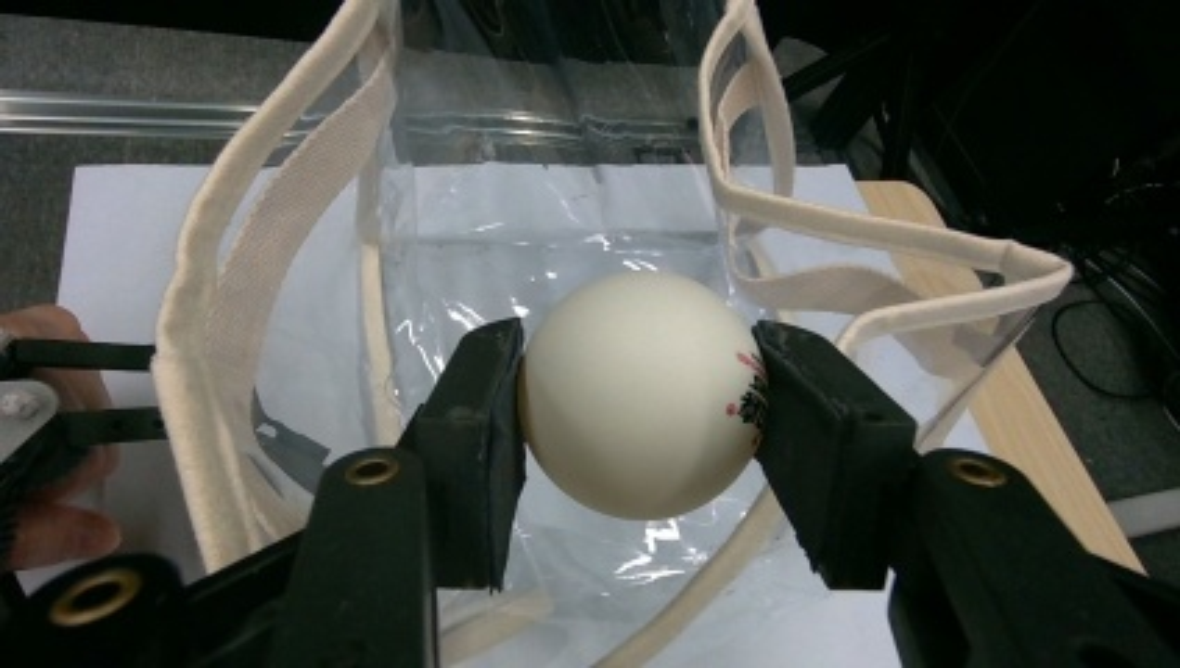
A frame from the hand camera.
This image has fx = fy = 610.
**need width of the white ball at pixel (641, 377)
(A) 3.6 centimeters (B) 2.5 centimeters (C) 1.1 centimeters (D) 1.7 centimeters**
A

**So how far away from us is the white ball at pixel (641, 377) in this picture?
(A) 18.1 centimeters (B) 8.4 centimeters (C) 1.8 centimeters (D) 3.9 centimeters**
B

